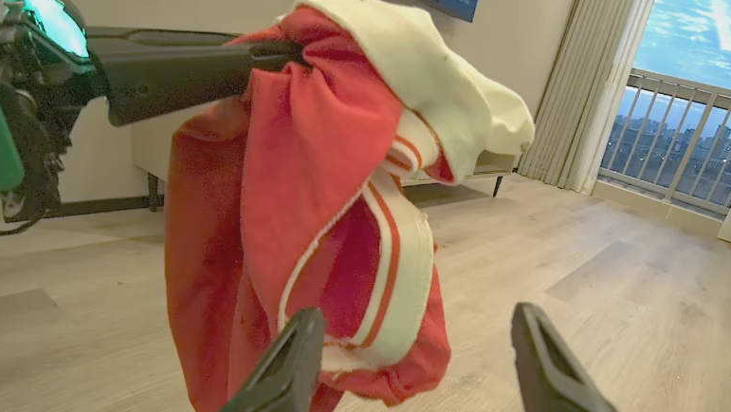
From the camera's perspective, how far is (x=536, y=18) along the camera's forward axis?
10.312 feet

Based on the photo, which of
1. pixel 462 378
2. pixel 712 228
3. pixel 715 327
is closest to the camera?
pixel 462 378

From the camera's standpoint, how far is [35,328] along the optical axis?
95.6cm

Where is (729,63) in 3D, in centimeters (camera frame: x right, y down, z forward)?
(252.5, -100.1, 308.9)

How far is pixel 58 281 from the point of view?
3.708ft

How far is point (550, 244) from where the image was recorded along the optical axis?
2110 millimetres

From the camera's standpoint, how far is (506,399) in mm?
973

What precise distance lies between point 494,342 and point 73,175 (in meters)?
1.27

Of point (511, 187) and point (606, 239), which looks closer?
point (606, 239)

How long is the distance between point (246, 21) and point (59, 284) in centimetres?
95.4

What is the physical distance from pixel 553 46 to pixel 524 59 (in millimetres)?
498

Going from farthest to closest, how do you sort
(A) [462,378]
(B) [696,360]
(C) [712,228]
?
(C) [712,228], (B) [696,360], (A) [462,378]

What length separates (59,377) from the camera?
0.84 meters

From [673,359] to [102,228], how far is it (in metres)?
1.72

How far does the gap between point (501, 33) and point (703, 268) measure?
175.1 cm

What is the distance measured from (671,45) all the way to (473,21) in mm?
1783

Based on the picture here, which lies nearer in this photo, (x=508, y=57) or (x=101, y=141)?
(x=101, y=141)

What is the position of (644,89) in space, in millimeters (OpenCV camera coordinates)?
(2093, -875, 3419)

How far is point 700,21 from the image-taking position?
3170 mm

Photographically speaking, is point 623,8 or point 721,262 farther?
point 623,8

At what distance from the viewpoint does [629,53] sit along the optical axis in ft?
10.91

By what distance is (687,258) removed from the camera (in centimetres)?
236.9

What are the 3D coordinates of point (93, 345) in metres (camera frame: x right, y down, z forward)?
(-0.520, 0.269, 0.936)
